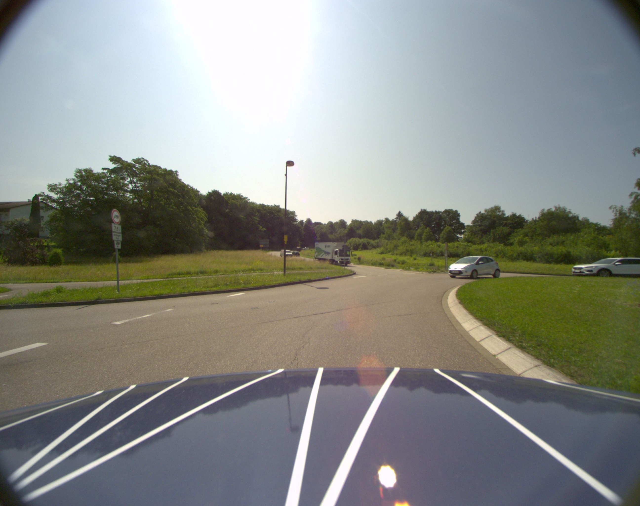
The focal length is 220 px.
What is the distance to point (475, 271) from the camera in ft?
47.0

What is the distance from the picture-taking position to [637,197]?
29.1 metres

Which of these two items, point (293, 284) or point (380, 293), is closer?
point (380, 293)

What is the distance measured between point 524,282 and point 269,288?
1259 cm

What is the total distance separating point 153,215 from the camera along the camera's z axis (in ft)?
146

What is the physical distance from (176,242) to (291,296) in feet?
156

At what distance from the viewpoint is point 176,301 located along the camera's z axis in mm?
8621

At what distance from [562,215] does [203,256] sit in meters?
110

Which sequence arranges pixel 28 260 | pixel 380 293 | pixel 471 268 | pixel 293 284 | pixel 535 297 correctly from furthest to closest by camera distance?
pixel 28 260
pixel 471 268
pixel 293 284
pixel 380 293
pixel 535 297

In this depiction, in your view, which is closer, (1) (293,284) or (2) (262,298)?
(2) (262,298)

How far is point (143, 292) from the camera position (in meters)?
10.3

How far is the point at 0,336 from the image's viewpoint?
488 centimetres

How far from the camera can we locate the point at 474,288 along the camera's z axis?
932 cm

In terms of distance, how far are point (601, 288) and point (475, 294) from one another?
18.2ft

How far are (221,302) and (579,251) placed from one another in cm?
4750

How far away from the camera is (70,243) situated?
39912 millimetres

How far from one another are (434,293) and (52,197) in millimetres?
57680

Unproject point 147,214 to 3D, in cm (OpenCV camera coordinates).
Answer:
(-3676, -875, 4742)

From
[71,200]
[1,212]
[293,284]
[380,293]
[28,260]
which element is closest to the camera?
[380,293]

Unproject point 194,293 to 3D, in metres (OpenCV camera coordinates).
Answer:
(-5.18, 1.55, 9.17)

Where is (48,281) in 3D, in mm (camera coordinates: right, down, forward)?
(-16806, 1615, 13859)

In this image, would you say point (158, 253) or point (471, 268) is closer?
point (471, 268)

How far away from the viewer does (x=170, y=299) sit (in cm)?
856
